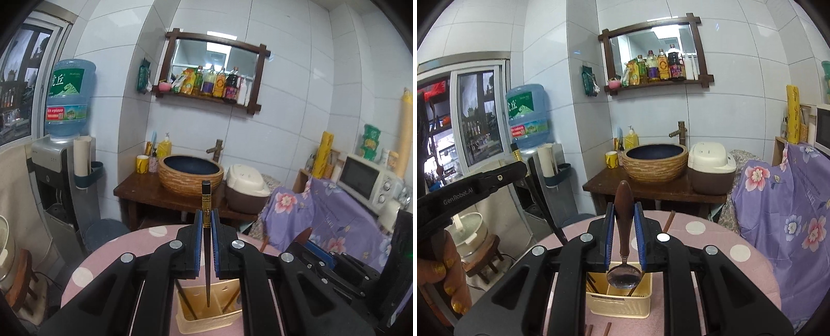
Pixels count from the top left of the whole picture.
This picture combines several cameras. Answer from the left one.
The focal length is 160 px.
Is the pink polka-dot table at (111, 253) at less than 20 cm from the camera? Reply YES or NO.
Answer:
NO
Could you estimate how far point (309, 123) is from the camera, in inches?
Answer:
It's 41.9 in away.
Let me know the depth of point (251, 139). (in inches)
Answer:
44.1 in from the camera.
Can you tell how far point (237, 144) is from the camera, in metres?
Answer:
Estimated at 1.134 m.
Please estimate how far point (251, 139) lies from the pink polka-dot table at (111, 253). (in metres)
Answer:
Approximately 1.091 m.
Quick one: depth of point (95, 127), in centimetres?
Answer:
Maybe 68.3 cm.
